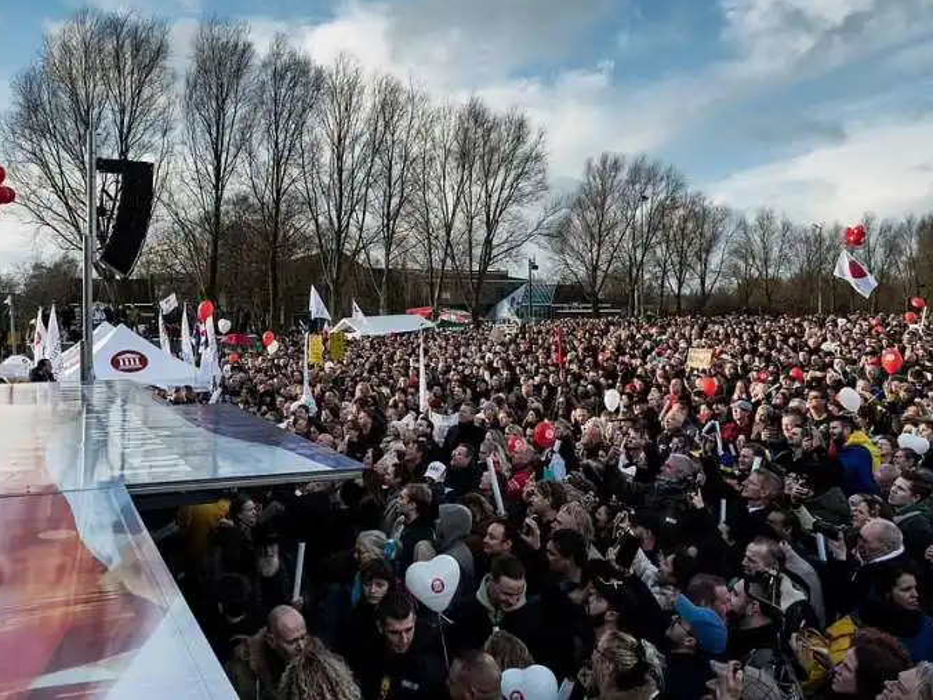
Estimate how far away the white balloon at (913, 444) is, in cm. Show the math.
Edge pixels: (897, 437), (929, 449)
Physical size ≈ 34.2 cm
Size in pixels = √((929 - 897)² + (449 - 437)²) = 34 px
Focal length ≈ 760 px
Distance from the camera = focal length · physical size / size in pixels = 760 · 34.2 / 34 = 764.5 cm
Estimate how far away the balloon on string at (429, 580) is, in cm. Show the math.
Edge pixels: (441, 554), (440, 613)
Physical size ≈ 31.5 cm
Size in pixels = √((441 - 440)² + (613 - 554)²) = 59 px
Distance from the camera = focal length · physical size / size in pixels = 760 · 31.5 / 59 = 405.8 cm
